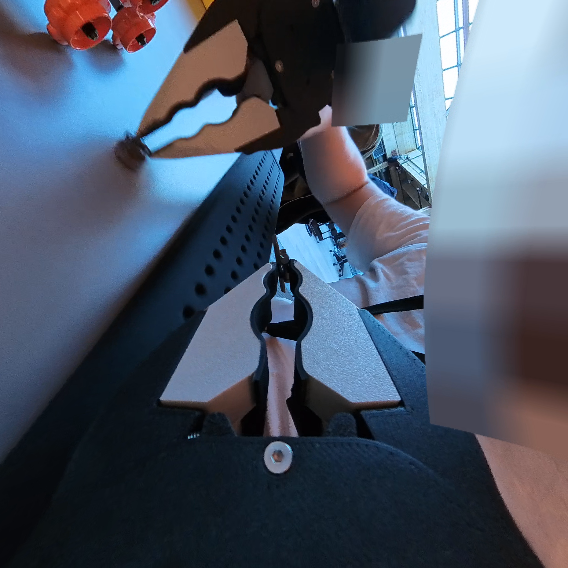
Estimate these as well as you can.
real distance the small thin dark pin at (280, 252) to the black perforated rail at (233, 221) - 12.0 centimetres
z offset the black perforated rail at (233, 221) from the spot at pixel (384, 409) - 18.5 centimetres
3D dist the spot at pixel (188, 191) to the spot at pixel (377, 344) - 21.6 centimetres
